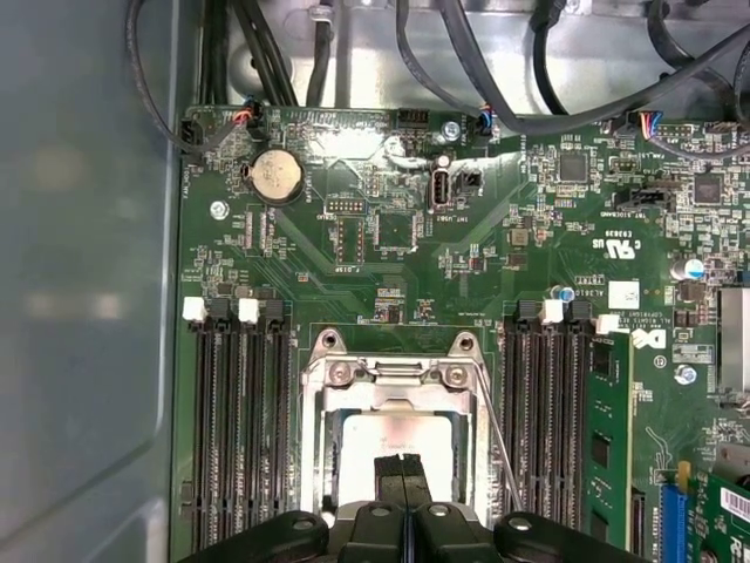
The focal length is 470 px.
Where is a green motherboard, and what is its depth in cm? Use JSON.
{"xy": [387, 239], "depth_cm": 19.1}
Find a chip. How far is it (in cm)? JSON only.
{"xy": [707, 190], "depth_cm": 19.4}
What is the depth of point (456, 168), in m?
0.192
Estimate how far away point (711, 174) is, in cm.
19.5
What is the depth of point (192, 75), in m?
0.199
